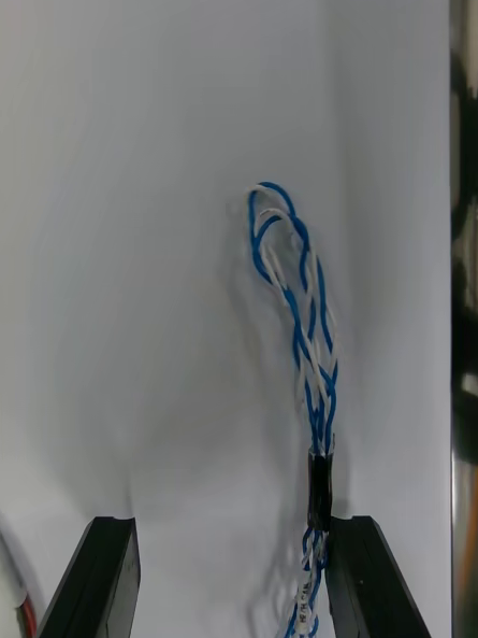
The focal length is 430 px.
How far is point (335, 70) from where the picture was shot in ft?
0.261

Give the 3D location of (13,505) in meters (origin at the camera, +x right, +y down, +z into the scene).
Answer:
(-0.058, 0.048, 0.106)

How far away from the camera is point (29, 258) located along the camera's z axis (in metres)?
0.088

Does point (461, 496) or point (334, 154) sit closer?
point (334, 154)

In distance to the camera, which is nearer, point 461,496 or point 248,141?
point 248,141

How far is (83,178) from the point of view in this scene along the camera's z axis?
0.275 feet

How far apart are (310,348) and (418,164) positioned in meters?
0.043

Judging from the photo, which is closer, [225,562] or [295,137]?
[295,137]

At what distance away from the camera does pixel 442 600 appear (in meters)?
0.118

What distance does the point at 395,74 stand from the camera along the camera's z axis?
80 millimetres

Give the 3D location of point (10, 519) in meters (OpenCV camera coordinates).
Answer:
(-0.059, 0.052, 0.107)

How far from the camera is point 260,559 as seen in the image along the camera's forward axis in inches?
4.45

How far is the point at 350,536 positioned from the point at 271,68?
9.6cm

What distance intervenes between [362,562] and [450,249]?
0.067 meters

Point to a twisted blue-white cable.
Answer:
(302, 335)

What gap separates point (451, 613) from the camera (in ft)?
0.391

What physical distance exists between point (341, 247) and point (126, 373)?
5.5 centimetres

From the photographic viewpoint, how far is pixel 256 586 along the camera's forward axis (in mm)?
116
